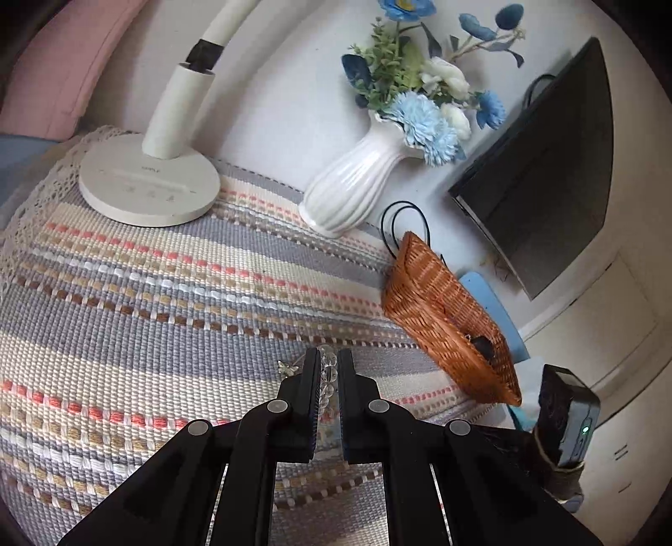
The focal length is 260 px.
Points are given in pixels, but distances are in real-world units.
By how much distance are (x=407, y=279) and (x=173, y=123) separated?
29.4 centimetres

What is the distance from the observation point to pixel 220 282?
0.194m

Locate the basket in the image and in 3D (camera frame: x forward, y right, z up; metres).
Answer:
[441,319], at (0.259, 0.118, -0.035)

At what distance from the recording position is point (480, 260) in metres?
0.724

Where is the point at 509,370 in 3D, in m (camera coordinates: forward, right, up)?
(0.344, 0.299, -0.140)

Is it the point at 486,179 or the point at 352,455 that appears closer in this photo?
the point at 352,455

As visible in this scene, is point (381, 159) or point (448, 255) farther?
point (448, 255)

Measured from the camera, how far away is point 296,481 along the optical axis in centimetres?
12.9

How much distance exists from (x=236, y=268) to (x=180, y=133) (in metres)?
0.164

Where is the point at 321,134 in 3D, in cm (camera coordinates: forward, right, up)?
(32.8, -1.4, 21.9)

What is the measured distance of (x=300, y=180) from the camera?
0.380 meters

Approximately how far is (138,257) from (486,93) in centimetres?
45.8

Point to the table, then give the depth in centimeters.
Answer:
[168, 302], 15.3 centimeters

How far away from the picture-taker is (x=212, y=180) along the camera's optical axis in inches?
9.53

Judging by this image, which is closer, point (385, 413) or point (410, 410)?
point (385, 413)

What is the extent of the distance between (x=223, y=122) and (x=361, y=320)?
1.021 ft

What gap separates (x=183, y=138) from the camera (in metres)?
0.214

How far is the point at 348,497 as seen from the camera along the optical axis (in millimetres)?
138

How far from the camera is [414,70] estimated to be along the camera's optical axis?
211 millimetres
